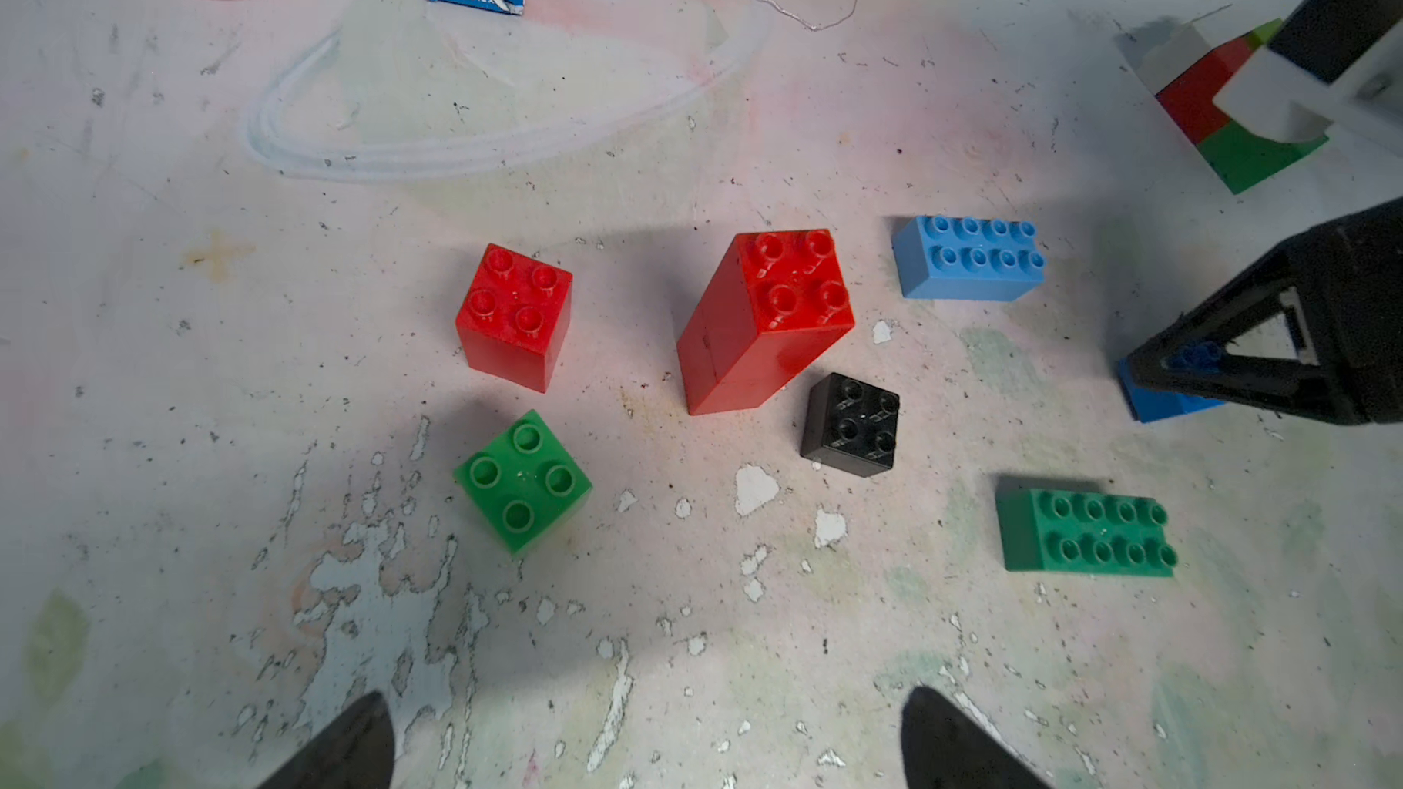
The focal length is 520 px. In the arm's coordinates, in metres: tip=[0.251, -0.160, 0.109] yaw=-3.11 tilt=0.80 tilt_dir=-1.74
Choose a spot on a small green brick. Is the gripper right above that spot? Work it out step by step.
Small green brick: at (522, 480)
Spot straight below the gripper: (590, 640)
Error right in the image ~ -0.027 m
Error up in the image ~ 0.048 m
Image right, in the arm's axes = (cos(yaw), sin(yaw)) = (cos(-3.11), sin(-3.11)) = (-1.000, -0.032)
Image up, in the arm's axes = (-sin(yaw), cos(yaw)) = (0.032, -1.000)
Move = error right * image right + error up * image up = -0.027 * (-1.000, -0.032) + 0.048 * (0.032, -1.000) = (0.029, -0.047) m
New position = tip + move = (0.251, -0.160) + (0.029, -0.047) = (0.280, -0.207) m
Length of the move = sqrt(0.029**2 + (-0.047)**2) = 0.055 m
Lined up (within 0.02 m)? 0.055 >= 0.02, so no
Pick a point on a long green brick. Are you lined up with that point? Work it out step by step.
Long green brick: at (1085, 534)
Spot straight below the gripper: (590, 640)
Error right in the image ~ 0.204 m
Error up in the image ~ 0.038 m
Image right, in the arm's axes = (cos(yaw), sin(yaw)) = (cos(-3.11), sin(-3.11)) = (-1.000, -0.032)
Image up, in the arm's axes = (-sin(yaw), cos(yaw)) = (0.032, -1.000)
Move = error right * image right + error up * image up = 0.204 * (-1.000, -0.032) + 0.038 * (0.032, -1.000) = (-0.203, -0.045) m
New position = tip + move = (0.251, -0.160) + (-0.203, -0.045) = (0.048, -0.205) m
Length of the move = sqrt((-0.203)**2 + (-0.045)**2) = 0.208 m
Lined up (within 0.02 m)? 0.208 >= 0.02, so no
